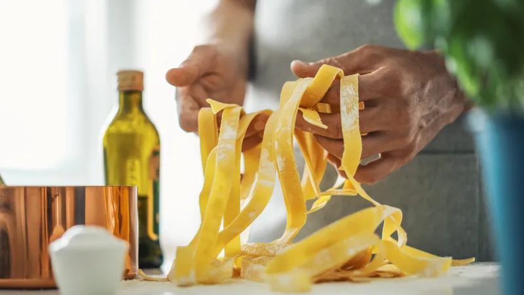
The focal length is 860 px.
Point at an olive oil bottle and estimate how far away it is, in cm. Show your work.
Location: (136, 162)
Opposite edges: (122, 72), (152, 267)
Size in pixels = √((152 - 122)² + (267 - 72)²) = 197 px
True size ≈ 25.4 cm
Distance from the camera = focal length × true size / size in pixels = 860 × 25.4 / 197 = 110.9 cm
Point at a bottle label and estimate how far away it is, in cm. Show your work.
Location: (154, 195)
Opposite edges: (152, 240), (155, 147)
Size in pixels = √((155 - 152)² + (240 - 147)²) = 93 px
True size ≈ 12.0 cm
Distance from the camera = focal length × true size / size in pixels = 860 × 12.0 / 93 = 111.0 cm
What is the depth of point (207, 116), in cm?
93.9
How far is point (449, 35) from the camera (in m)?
0.590
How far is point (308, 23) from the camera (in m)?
1.200
